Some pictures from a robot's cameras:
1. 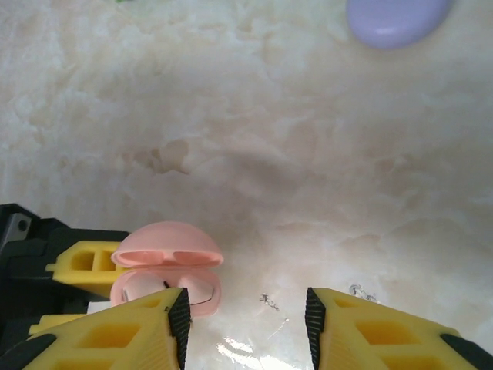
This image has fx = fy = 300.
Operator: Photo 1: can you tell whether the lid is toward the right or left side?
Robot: Left.
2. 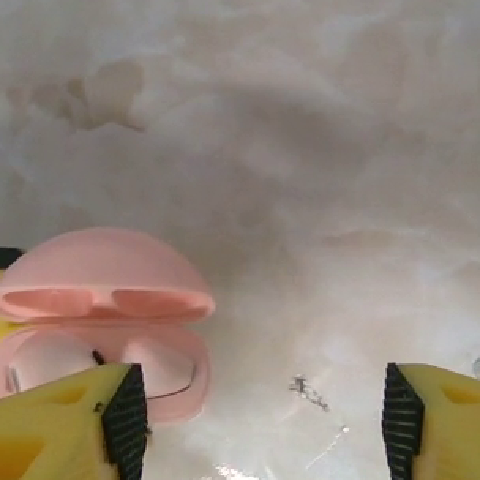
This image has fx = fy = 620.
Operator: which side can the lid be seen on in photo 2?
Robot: Left.
